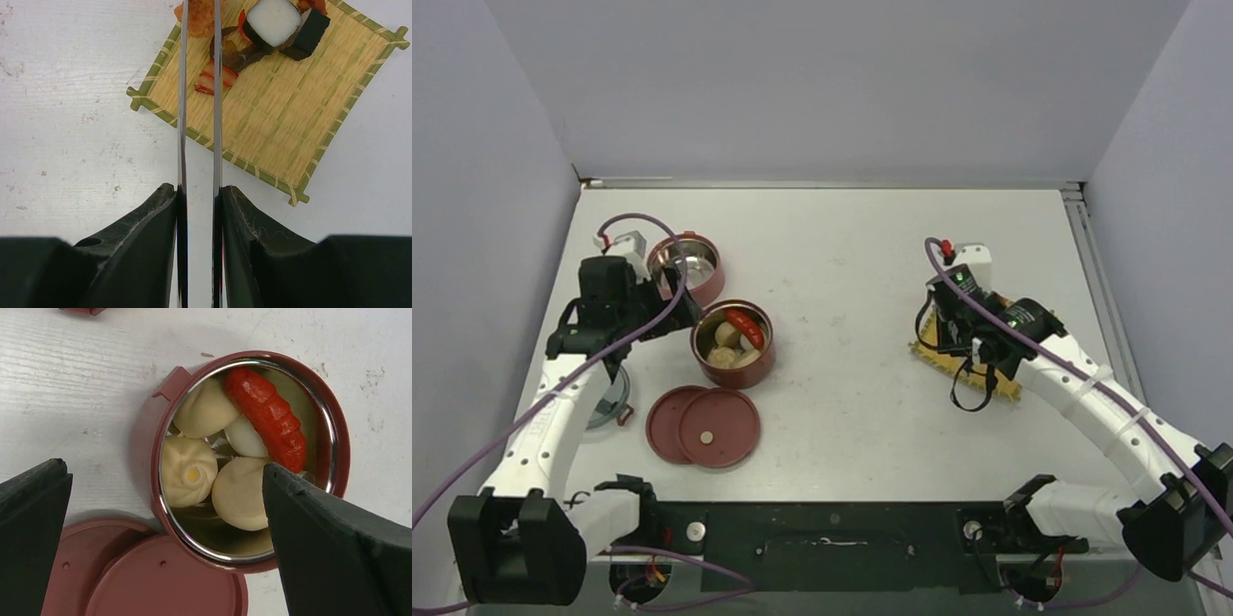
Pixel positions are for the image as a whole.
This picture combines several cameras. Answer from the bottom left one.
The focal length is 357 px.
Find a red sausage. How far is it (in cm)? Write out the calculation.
Location: (265, 419)
Endpoints: (254, 428), (288, 404)
Size in the image = √((288 - 254)² + (428 - 404)²) = 42 px
Physical size ≈ 2.9 cm
Distance from the camera = focal length · physical size / size in the image = 357 · 2.9 / 42 = 24.6 cm
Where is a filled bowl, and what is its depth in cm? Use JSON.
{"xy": [332, 431], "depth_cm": 25.1}
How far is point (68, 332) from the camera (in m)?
0.275
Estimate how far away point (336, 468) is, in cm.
25.6
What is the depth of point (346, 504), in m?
0.097
